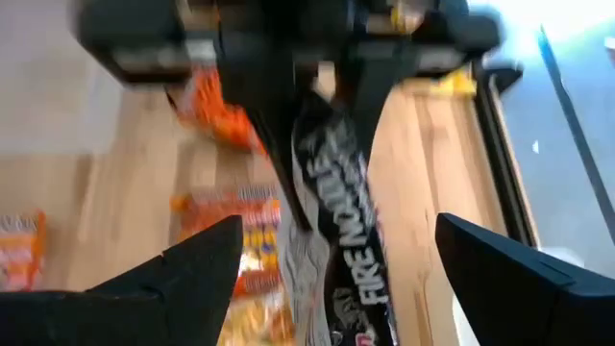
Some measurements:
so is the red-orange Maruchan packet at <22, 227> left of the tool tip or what yes
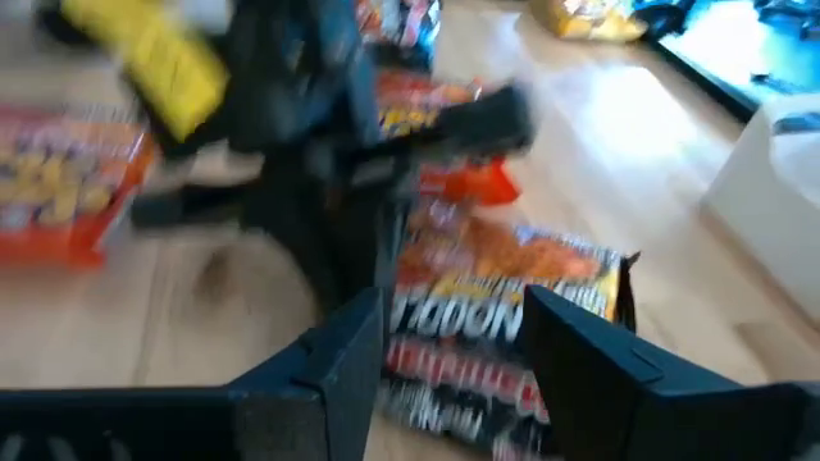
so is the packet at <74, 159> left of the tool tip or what yes
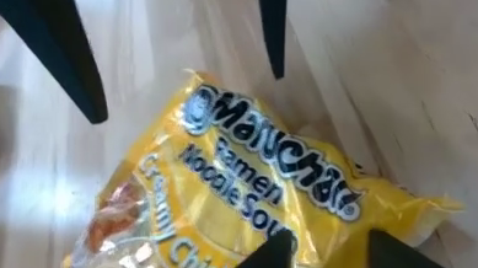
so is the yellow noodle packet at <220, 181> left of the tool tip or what yes
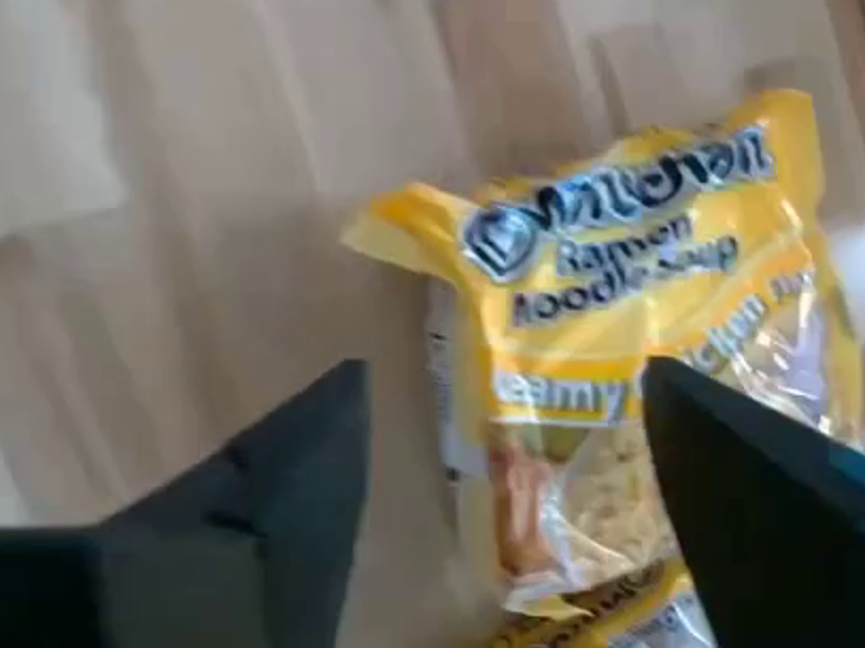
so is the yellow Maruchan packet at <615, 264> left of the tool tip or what no
